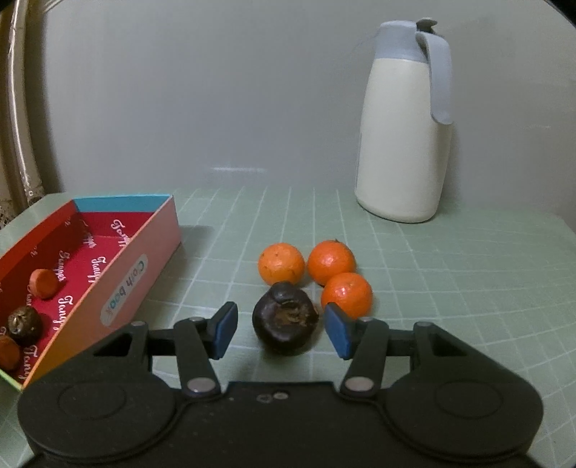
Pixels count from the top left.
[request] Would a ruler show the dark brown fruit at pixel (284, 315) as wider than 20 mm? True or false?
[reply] true
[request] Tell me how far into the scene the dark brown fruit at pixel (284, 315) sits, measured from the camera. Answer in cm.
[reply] 17.4 cm
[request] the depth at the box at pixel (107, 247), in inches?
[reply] 10.9 in
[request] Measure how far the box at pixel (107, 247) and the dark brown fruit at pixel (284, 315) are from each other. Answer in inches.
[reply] 9.5 in
